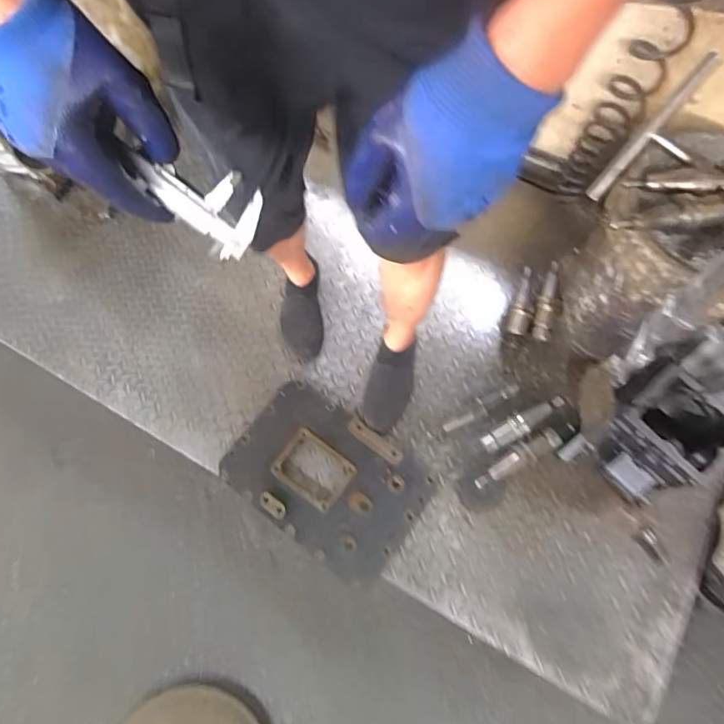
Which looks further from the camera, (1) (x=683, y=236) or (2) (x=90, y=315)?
(2) (x=90, y=315)

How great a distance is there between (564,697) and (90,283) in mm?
1463

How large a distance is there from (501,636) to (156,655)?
32.49 inches

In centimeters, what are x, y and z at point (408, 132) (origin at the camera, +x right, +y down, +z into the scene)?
(2.7, -13.1, 27.7)

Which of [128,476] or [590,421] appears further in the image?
[128,476]

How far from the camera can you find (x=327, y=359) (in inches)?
42.09

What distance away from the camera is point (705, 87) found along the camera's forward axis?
2.815 ft

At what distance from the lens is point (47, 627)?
1.20 m

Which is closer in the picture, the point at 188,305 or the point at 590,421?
the point at 590,421

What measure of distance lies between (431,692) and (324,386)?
0.76 m

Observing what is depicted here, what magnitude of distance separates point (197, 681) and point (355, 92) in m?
1.25

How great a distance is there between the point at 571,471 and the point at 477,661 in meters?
0.55

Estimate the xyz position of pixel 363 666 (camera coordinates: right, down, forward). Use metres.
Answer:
(0.004, 0.716, 1.139)

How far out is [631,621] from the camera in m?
0.89

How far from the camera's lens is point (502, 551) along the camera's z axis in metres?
0.94

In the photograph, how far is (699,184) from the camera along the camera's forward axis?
2.462 ft

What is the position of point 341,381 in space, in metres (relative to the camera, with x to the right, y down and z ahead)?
(-0.045, 0.044, 1.056)

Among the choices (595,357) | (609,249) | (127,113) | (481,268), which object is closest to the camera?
(127,113)

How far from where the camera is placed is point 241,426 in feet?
3.34

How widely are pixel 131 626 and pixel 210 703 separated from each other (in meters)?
0.27

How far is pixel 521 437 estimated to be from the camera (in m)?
0.96

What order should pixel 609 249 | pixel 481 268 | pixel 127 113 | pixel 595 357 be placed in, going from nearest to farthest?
pixel 127 113
pixel 609 249
pixel 595 357
pixel 481 268

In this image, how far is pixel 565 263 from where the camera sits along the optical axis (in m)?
1.07
